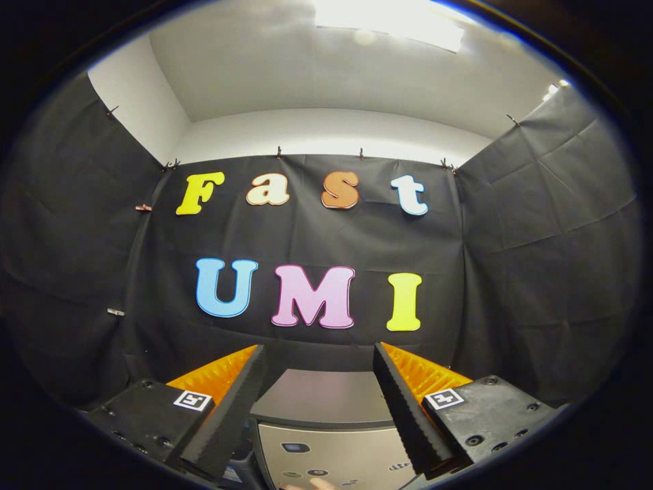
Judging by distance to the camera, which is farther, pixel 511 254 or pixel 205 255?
pixel 205 255

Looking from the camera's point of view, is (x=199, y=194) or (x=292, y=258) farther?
(x=199, y=194)

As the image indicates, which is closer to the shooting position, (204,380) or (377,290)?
(204,380)

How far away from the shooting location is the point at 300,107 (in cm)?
206.6

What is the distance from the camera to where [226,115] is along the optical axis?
6.761 feet

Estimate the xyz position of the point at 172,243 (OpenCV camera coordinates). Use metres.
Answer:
(-0.846, -0.021, 1.017)

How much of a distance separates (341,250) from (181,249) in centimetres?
83.5

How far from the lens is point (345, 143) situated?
5.978ft

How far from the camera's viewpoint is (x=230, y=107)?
6.349ft

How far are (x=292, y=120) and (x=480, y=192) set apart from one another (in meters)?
1.945

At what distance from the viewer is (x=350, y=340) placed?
0.845m

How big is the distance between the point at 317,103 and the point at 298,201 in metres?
1.797

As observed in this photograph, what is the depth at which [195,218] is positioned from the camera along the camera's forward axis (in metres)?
1.079

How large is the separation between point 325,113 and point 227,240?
1.979 metres

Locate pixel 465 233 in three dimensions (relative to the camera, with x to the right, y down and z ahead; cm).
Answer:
(72.9, -7.6, 100.8)

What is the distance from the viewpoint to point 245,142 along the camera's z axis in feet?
6.021

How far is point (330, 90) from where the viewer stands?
1811 mm
